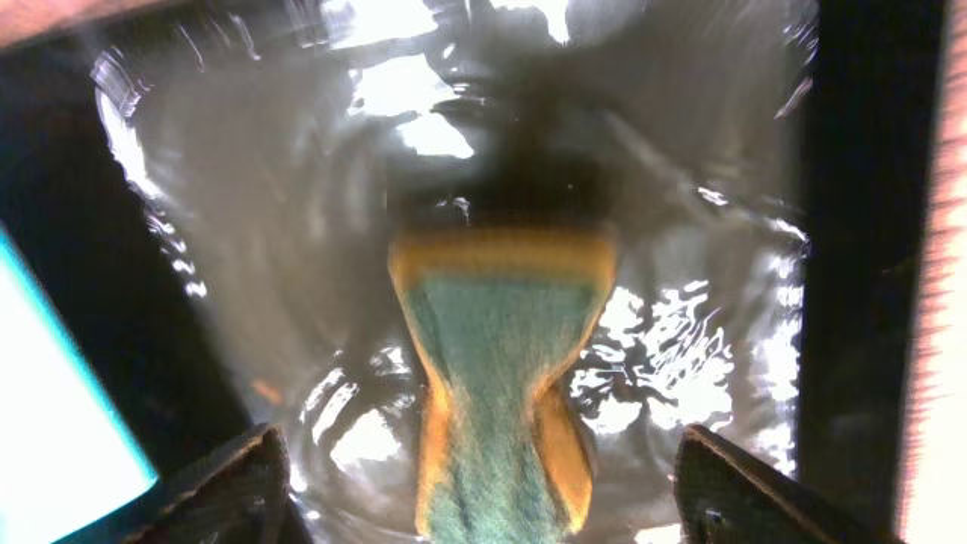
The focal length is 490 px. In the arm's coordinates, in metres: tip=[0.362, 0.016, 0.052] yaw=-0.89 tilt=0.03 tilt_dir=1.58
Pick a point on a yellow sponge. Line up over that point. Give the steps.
Yellow sponge: at (499, 377)
Spot straight below the gripper: (482, 357)
Error right in the picture ≈ 0.004 m
Error up in the picture ≈ -0.006 m
Picture right, in the arm's axes = (cos(yaw), sin(yaw)) = (cos(-0.89), sin(-0.89)) = (0.629, -0.777)
Picture up, in the arm's axes = (-sin(yaw), cos(yaw)) = (0.777, 0.629)
Move = error right * picture right + error up * picture up = 0.004 * (0.629, -0.777) + (-0.006) * (0.777, 0.629) = (-0.002, -0.007) m
New position = tip + move = (0.362, 0.016) + (-0.002, -0.007) = (0.360, 0.009) m
Length of the move = sqrt((-0.002)^2 + (-0.007)^2) = 0.007 m
Lined up to begin with (within 0.02 m)? 0.007 < 0.02, so yes
